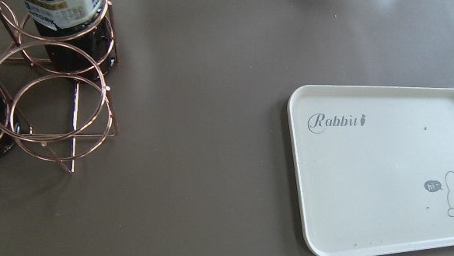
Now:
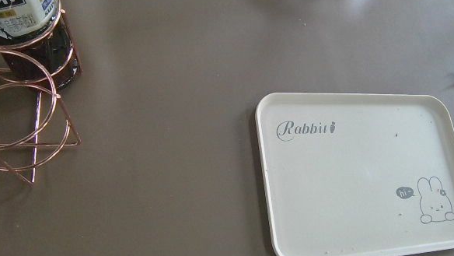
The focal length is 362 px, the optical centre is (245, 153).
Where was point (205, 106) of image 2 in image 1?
[238, 98]
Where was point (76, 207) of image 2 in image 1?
[116, 196]
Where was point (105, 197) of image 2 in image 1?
[143, 187]
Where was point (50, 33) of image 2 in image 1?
[97, 25]
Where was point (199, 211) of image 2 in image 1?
[233, 202]
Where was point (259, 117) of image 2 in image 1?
[291, 109]
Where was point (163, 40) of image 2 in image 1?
[196, 30]
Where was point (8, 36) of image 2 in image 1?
[57, 28]
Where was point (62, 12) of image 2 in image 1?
[109, 4]
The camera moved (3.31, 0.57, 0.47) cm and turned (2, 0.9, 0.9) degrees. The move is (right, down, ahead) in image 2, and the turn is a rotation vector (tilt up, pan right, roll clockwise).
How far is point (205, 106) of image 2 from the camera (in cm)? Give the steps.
Match in image 1: (238, 98)
Lens distortion: small
With the camera's turn undone = (238, 98) rotated by (-2, -0.9, -0.9) degrees = (232, 111)
Disparity in x = 232 - 205 = 27 px
Pixels from centre = 232 - 245 = -13 px
Depth = (focal length × move right - pixels from centre × move ahead) / disparity = (362 × 3.31 - (-13) × 0.47) / 27 = (1198.22 - (-6.11)) / 27 = 1204.33 / 27 = 44.6 cm
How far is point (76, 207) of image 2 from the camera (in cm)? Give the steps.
Match in image 1: (116, 196)
Lens distortion: small
With the camera's turn undone = (116, 196) rotated by (-2, -0.9, -0.9) degrees = (110, 211)
Disparity in x = 110 - 76 = 34 px
Pixels from centre = 110 - 245 = -135 px
Depth = (focal length × move right - pixels from centre × move ahead) / disparity = (362 × 3.31 - (-135) × 0.47) / 34 = (1198.22 - (-63.45)) / 34 = 1261.67 / 34 = 37.1 cm
